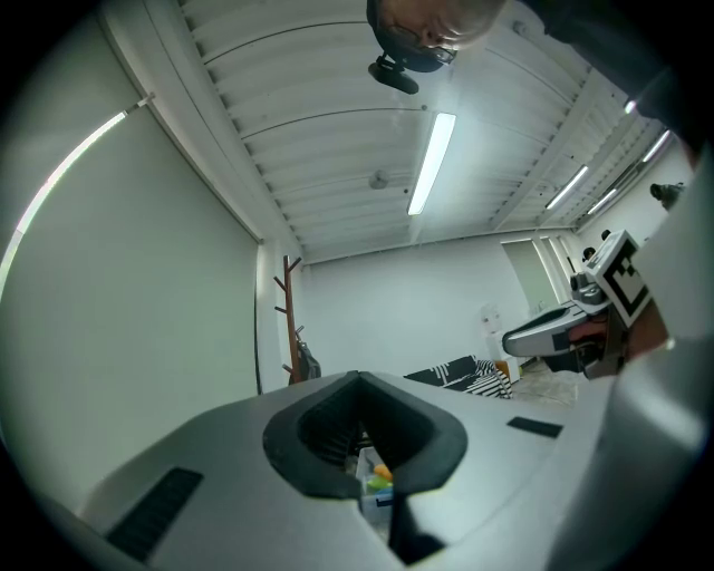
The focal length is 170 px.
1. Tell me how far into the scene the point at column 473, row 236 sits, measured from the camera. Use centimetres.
Depth: 334.7 cm.
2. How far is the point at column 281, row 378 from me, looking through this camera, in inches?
57.6 in.
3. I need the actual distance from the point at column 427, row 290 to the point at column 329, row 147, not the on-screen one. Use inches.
Around 105.6 in, point to point.
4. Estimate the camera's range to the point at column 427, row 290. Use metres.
Maybe 2.970 m.
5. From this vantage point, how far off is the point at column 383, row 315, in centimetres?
About 286.6 cm from the camera.
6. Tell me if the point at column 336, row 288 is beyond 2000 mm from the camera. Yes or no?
Yes
